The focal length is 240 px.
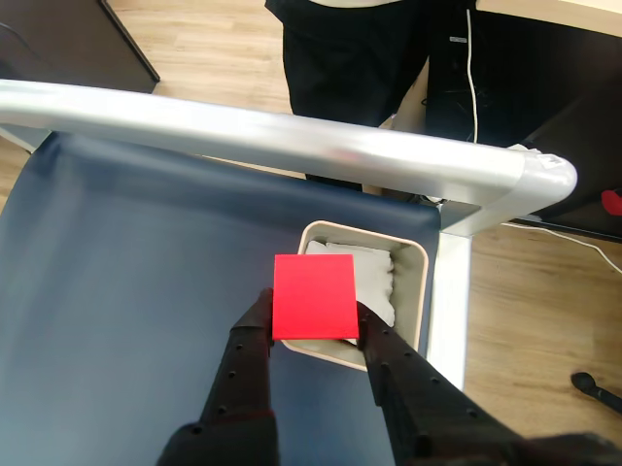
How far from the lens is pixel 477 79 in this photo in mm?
617

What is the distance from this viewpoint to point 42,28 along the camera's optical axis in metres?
0.717

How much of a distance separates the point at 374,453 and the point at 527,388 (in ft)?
3.393

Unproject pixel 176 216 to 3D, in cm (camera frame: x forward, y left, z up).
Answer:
(23.9, 12.7, 1.6)

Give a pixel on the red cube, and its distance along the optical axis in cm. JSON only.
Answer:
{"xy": [314, 295], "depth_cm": 11.5}

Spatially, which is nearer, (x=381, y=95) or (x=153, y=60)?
(x=381, y=95)

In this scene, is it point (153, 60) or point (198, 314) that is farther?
point (153, 60)

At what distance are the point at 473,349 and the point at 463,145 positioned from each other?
1005 millimetres

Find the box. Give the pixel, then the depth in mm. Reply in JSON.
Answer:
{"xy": [417, 291], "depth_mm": 141}

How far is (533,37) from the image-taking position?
47.5cm

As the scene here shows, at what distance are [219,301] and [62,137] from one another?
0.266m

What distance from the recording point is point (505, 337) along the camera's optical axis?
0.861 m

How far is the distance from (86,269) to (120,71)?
4.006ft

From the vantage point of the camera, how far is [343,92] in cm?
37.6

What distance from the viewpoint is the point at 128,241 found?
0.236m

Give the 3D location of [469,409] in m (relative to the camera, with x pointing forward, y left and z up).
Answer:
(0.064, -0.045, -0.048)

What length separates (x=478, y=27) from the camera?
579 mm

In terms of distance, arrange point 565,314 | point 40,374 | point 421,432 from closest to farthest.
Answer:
point 421,432 < point 40,374 < point 565,314

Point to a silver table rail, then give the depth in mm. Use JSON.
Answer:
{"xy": [292, 141], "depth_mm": 148}

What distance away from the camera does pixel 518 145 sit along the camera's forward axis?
0.556m
